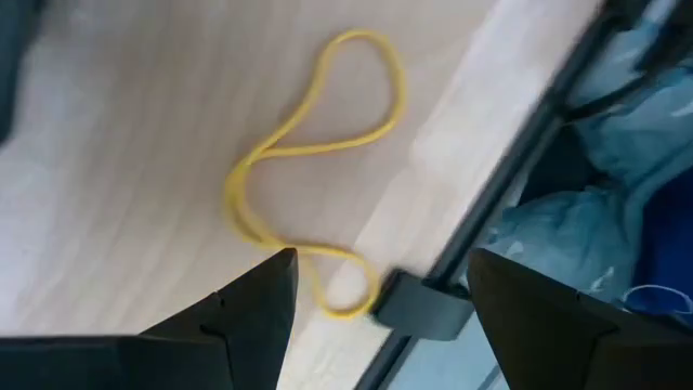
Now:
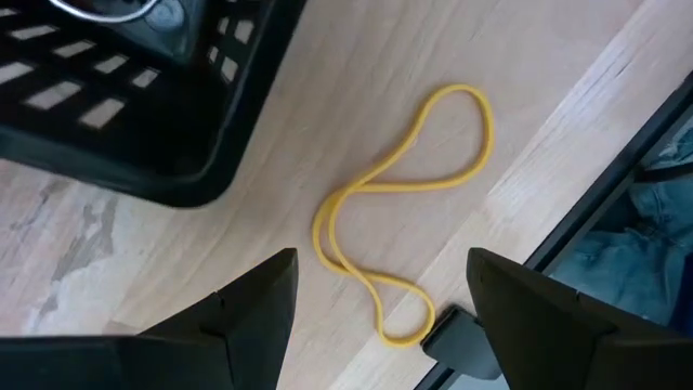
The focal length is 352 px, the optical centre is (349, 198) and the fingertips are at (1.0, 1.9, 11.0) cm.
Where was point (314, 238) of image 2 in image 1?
[227, 214]
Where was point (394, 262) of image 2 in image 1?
[324, 230]
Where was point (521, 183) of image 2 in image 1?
[445, 133]
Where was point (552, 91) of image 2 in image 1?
[459, 32]
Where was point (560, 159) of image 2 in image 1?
[482, 105]
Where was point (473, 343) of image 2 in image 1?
[425, 306]
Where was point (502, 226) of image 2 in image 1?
[435, 181]
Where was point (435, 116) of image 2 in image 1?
[337, 67]
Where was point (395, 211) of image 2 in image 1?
[313, 175]
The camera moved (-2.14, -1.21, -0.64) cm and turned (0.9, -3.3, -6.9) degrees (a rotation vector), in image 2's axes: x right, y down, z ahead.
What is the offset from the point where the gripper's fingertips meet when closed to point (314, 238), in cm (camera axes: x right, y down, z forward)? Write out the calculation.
Match in image 1: (227, 214)
Lens distortion: small
Corrected for the turn = (227, 214) rotated by (-0.9, 3.3, 6.9) degrees = (248, 206)
Disparity in x = 248 − 314 = -66 px
Pixels from centre = 248 − 349 = -101 px
Depth = (focal length × move right − pixels from centre × move ahead) ÷ disparity = (352 × (-2.14) − (-101) × (-0.64)) ÷ (-66) = (-753.28 − 64.64) ÷ (-66) = -817.92 ÷ (-66) = 12.4 cm
Right of the camera = (x − centre x) × depth ÷ focal length = (314 − 349) × 12.4 ÷ 352 = -1.2 cm
Down from the camera = (y − centre y) × depth ÷ focal length = (238 − 198) × 12.4 ÷ 352 = 1.4 cm
From the fingertips = (right, down, depth) − fingertips = (-1.2, 1.4, 12.4) − (1.0, 1.9, 11.0) = (-2.2, -0.5, 1.4) cm
Between the fingers? no
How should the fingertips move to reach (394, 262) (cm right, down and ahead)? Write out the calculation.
Match in image 1: (324, 230)
Lens distortion: small
Corrected for the turn = (324, 230) rotated by (-0.9, 3.3, 6.9) degrees = (340, 233)
Disparity in x = 340 − 394 = -54 px
Pixels from centre = 340 − 349 = -9 px
Depth = (focal length × move right − pixels from centre × move ahead) ÷ disparity = (352 × (-2.14) − (-9) × (-0.64)) ÷ (-54) = (-753.28 − 5.76) ÷ (-54) = -759.04 ÷ (-54) = 14.1 cm
Right of the camera = (x − centre x) × depth ÷ focal length = (394 − 349) × 14.1 ÷ 352 = 1.8 cm
Down from the camera = (y − centre y) × depth ÷ focal length = (262 − 198) × 14.1 ÷ 352 = 2.6 cm
From the fingertips = (right, down, depth) − fingertips = (1.8, 2.6, 14.1) − (1.0, 1.9, 11.0) = (0.8, 0.7, 3.1) cm
Between the fingers? no
